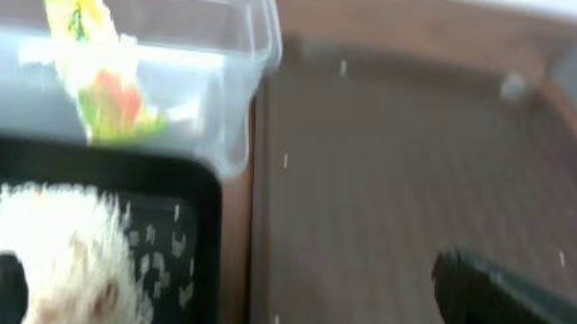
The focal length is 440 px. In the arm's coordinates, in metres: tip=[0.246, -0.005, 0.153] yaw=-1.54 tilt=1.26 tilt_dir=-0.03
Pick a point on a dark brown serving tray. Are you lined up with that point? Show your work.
Dark brown serving tray: at (410, 167)
Spot straight below the gripper: below the picture
Gap right in the picture ≈ 0.179 m
Gap up in the picture ≈ 0.179 m
Picture right, in the arm's axes = (cos(yaw), sin(yaw)) = (cos(-1.54), sin(-1.54)) = (0.031, -1.000)
Picture up, in the arm's axes = (-sin(yaw), cos(yaw)) = (1.000, 0.031)
Move = gap right × picture right + gap up × picture up = 0.179 × (0.031, -1.000) + 0.179 × (1.000, 0.031) = (0.185, -0.173) m
Target = tip + move = (0.246, -0.005) + (0.185, -0.173) = (0.431, -0.178) m
Distance to move = √(0.185² + (-0.173)²) = 0.253 m
Lined up (within 0.02 m)? 0.253 ≥ 0.02, so no
